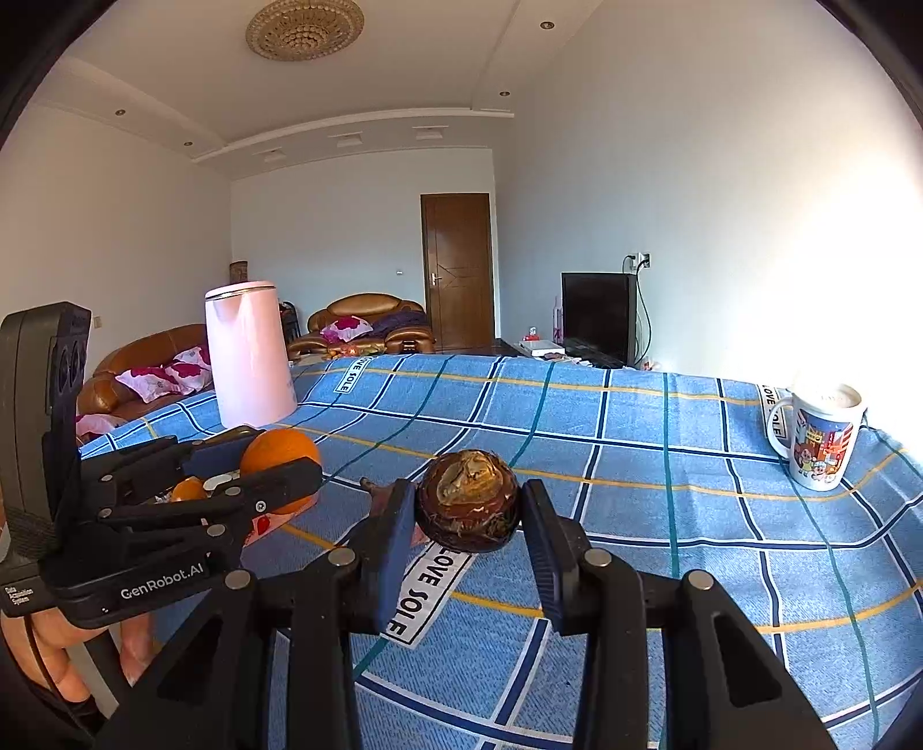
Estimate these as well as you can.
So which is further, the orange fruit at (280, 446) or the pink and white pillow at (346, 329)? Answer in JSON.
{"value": "pink and white pillow"}
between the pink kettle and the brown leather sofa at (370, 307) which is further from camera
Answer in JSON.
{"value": "brown leather sofa"}
